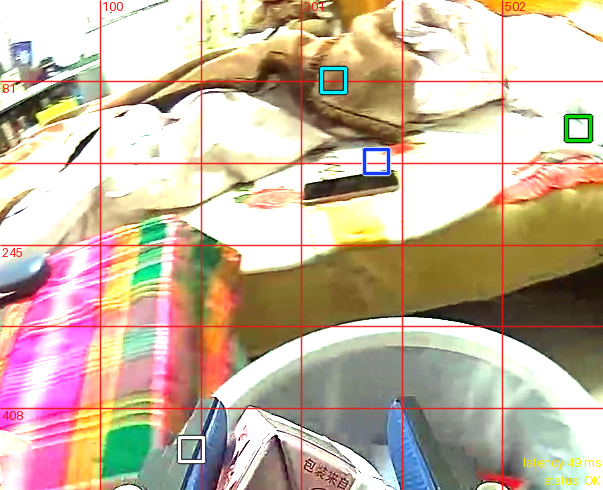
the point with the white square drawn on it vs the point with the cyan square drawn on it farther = the point with the cyan square drawn on it
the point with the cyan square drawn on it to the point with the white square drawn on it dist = 84.7 cm
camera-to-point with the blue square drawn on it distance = 78.5 cm
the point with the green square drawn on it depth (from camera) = 69.3 cm
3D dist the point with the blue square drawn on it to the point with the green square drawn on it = 38.7 cm
